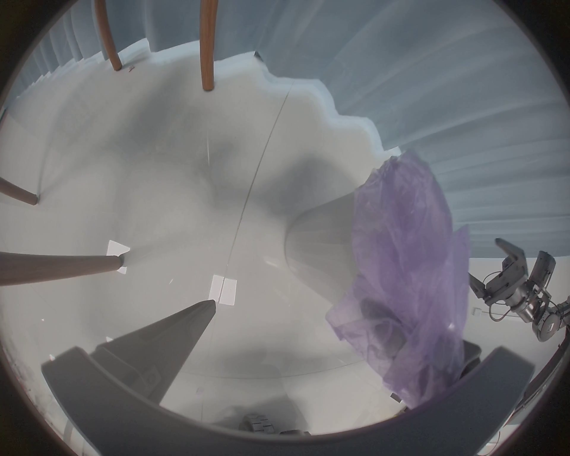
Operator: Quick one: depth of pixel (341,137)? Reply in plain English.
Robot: 40.5 cm.
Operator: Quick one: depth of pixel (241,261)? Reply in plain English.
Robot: 29.0 cm.
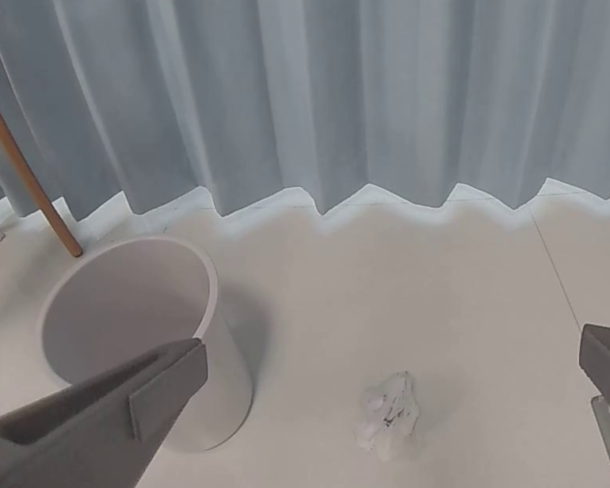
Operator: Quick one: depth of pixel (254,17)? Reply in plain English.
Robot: 61.4 cm.
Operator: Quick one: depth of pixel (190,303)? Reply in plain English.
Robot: 60.7 cm.
